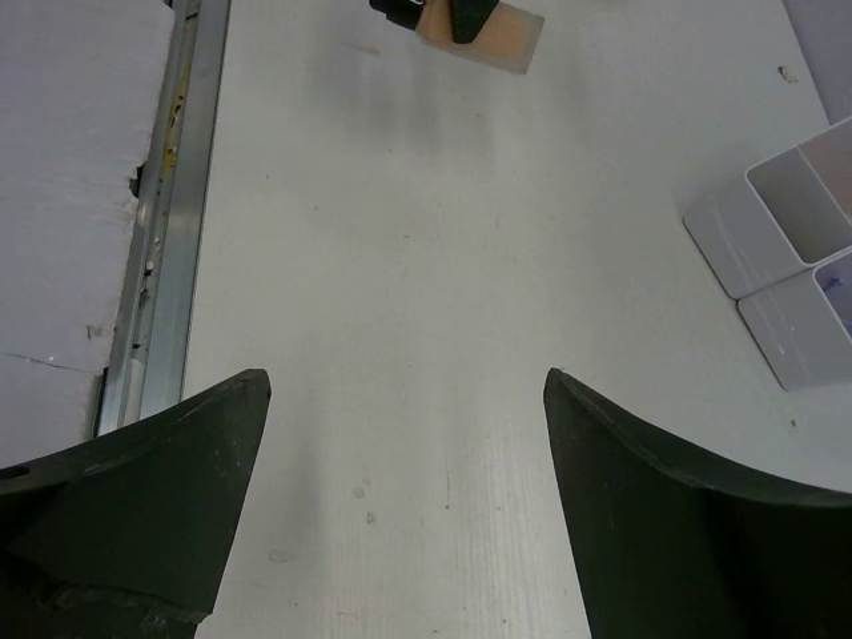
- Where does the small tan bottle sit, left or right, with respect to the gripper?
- right
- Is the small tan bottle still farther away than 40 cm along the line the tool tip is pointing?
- no
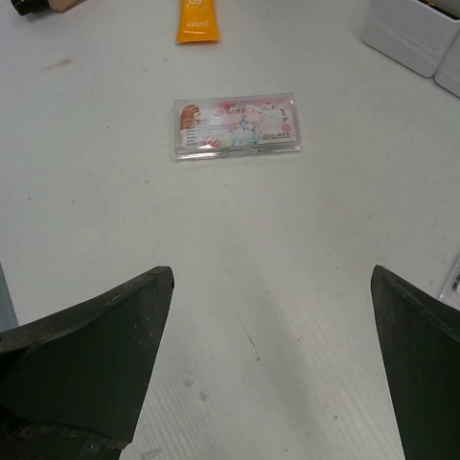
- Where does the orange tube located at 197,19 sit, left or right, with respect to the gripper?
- left
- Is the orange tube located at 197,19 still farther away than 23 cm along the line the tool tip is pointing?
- yes
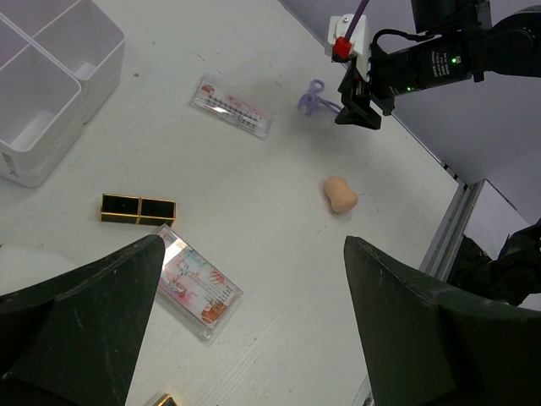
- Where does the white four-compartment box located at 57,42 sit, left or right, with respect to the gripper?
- left
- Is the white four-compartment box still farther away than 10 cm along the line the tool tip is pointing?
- yes
